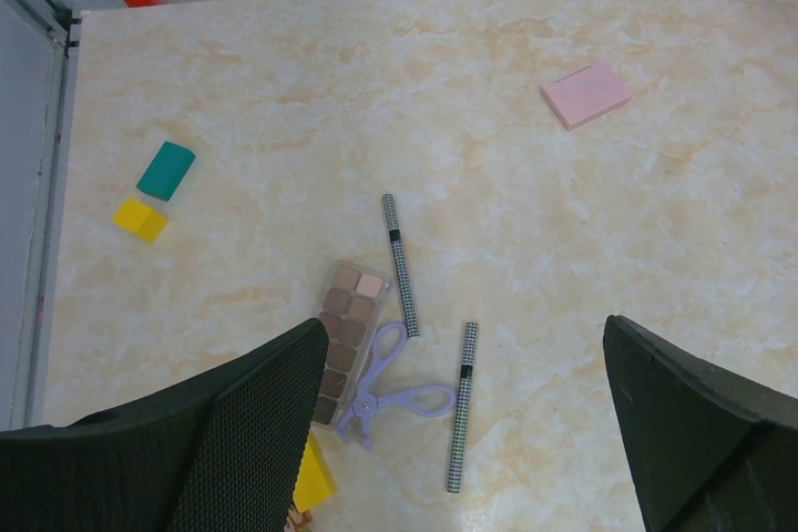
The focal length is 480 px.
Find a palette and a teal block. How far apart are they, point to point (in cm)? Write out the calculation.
Palette: pixel (347, 310), depth ≈ 39.7 cm
Teal block: pixel (171, 163), depth ≈ 42.1 cm
Offset across the image ≈ 20.7 cm
Depth offset = 42.1 − 39.7 = 2.4 cm
Straight-line distance = √(offset across the image² + depth offset²) = √(20.7² + 2.4²) = 20.8 cm
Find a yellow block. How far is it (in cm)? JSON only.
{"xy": [134, 216], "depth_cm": 39.1}
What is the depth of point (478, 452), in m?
0.37
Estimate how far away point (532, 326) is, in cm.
40.1
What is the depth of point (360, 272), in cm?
40.8
